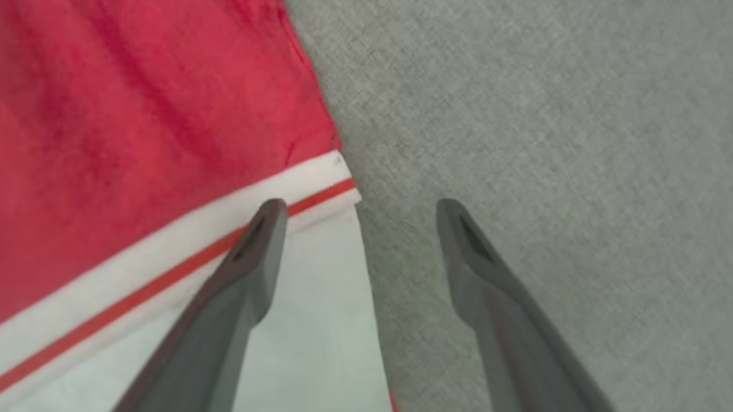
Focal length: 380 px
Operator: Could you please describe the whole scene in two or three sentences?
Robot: Two dark grey gripper fingers reach in from the bottom of the view, over a piece of red and white fabric on the left. The fabric lies on a plain grey surface that fills the right side of the photo.
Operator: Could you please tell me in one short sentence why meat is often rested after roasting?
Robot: Resting helps the meat keep more of its juices when it is cut.
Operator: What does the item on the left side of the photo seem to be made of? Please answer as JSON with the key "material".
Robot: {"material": "fabric"}
Operator: how far away is the point at (368, 86) from the camera in this shot
Robot: 121 mm.
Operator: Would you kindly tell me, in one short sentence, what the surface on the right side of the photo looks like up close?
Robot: It has a fine, speckled grey texture.
